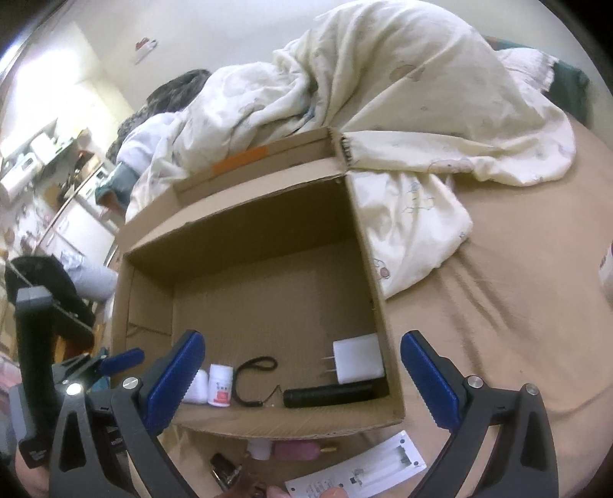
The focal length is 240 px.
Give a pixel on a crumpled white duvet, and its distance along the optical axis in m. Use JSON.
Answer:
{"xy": [402, 96], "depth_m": 0.266}

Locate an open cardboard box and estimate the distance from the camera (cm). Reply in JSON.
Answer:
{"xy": [245, 226], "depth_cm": 22.7}

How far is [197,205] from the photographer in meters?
0.31

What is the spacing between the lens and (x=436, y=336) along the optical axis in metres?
0.20

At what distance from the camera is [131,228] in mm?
259

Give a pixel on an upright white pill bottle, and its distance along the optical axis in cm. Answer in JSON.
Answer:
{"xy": [221, 385], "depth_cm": 21.9}

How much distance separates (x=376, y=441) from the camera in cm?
16.1

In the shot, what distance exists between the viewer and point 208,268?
0.29 metres

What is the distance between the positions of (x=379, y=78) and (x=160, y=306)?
48.8 centimetres

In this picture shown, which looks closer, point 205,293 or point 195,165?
point 205,293

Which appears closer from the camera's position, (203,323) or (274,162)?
(203,323)

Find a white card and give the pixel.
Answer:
[360,475]

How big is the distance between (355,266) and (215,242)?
15.5 centimetres

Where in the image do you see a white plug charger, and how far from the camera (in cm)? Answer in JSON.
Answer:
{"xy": [356, 362], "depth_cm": 19.2}

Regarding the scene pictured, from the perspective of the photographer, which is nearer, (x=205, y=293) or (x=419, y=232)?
(x=419, y=232)

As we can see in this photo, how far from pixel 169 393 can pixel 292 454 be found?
17.2cm

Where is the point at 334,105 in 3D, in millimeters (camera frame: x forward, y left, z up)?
(337, -51, 276)

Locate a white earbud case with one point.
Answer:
[196,387]

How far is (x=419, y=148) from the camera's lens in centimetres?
28.4

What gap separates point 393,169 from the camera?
0.940ft

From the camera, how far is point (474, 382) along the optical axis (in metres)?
0.06

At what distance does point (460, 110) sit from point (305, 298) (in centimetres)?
37.3

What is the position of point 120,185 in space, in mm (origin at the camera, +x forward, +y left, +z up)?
(421, 450, 196)
